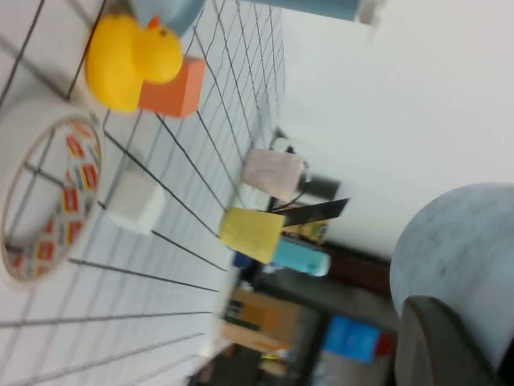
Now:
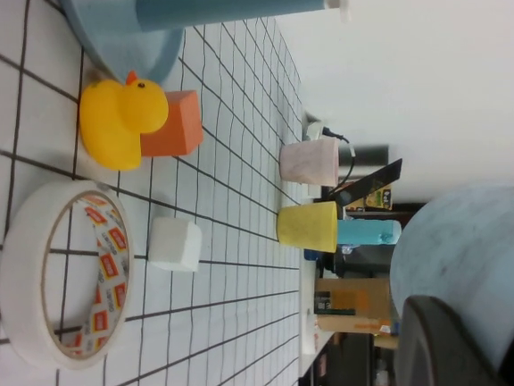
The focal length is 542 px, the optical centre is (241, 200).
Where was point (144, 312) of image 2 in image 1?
[83, 258]
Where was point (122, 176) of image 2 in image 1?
[110, 117]
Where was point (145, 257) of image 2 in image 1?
[103, 206]
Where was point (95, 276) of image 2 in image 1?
[54, 205]
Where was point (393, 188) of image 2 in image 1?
[329, 224]
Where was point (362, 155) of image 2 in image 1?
[314, 185]
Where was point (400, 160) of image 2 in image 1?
[345, 200]
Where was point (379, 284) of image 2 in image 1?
[290, 308]
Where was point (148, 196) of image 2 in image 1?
[125, 146]
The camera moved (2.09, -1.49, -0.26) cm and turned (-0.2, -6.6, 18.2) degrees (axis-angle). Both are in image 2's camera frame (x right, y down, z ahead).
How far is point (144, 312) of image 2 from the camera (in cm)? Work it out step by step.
Match in image 1: (83, 258)
Lens distortion: small
Corrected for the turn = (83, 258) rotated by (0.2, 6.6, -18.2) degrees = (173, 290)
Parallax in x = 173 - 144 = 29 px
Pixels from centre = 173 - 241 = -68 px
Depth = (focal length * move right - pixels from centre * move ahead) / parallax = (542 * 2.09 - (-68) * (-0.26)) / 29 = (1132.78 - 17.68) / 29 = 1115.1 / 29 = 38.5 cm
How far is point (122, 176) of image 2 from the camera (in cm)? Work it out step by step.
Match in image 1: (110, 117)
Lens distortion: small
Corrected for the turn = (110, 117) rotated by (0.2, 6.6, -18.2) degrees = (154, 151)
Parallax in x = 154 - 122 = 32 px
Pixels from centre = 154 - 241 = -87 px
Depth = (focal length * move right - pixels from centre * move ahead) / parallax = (542 * 2.09 - (-87) * (-0.26)) / 32 = (1132.78 - 22.62) / 32 = 1110.16 / 32 = 34.7 cm
